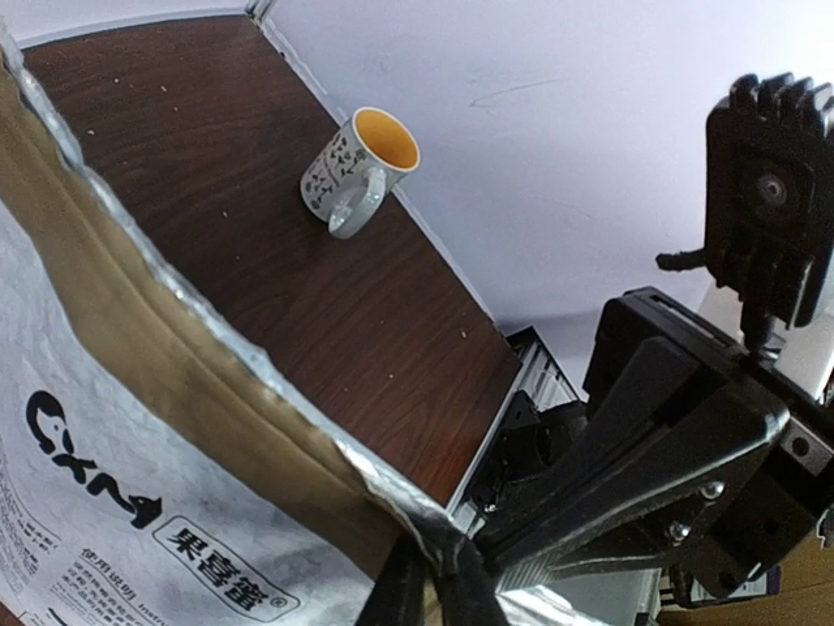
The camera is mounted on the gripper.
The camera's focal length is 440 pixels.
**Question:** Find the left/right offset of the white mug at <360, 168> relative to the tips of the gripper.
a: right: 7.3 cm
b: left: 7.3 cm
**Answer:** b

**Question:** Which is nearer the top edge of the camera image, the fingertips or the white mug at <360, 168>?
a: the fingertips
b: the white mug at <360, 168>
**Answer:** b

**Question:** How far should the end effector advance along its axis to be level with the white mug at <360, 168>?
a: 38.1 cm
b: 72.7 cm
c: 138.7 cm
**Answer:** a

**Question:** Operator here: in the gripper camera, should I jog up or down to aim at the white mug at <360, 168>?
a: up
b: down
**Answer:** a

